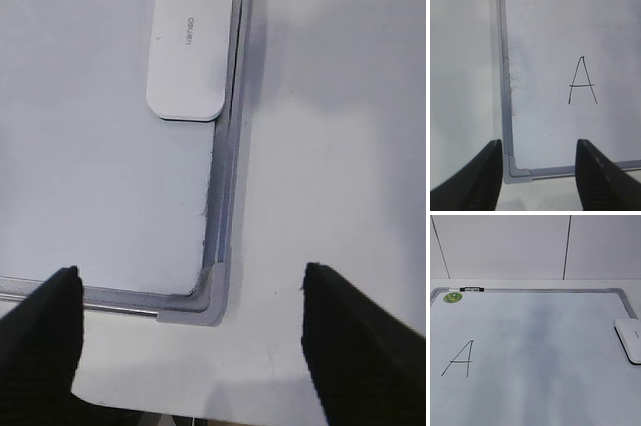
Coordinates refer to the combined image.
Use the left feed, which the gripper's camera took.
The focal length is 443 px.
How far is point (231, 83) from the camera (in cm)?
36.8
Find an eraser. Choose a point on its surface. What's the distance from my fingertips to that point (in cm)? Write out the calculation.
Where the fingertips would meet: at (190, 294), depth ≈ 12.1 cm
Eraser: at (189, 59), depth ≈ 34.3 cm
Ahead = object depth − fingertip depth = 34.3 − 12.1 = 22.2 cm
Right of the fingertips ≈ -0.4 cm
Down from the fingertips ≈ -13.4 cm
Distance = √(ahead² + right² + down²) = √(22.2² + (-0.4)² + (-13.4)²) = 25.9 cm
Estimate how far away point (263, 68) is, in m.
0.380
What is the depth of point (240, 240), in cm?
35.3
